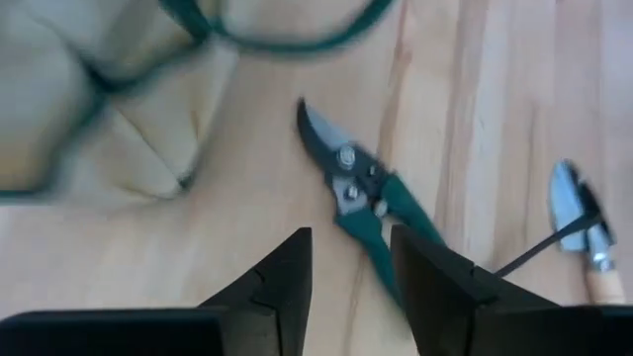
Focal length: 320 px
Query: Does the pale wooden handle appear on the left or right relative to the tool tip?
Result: right
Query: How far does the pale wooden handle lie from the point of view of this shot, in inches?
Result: 8.6
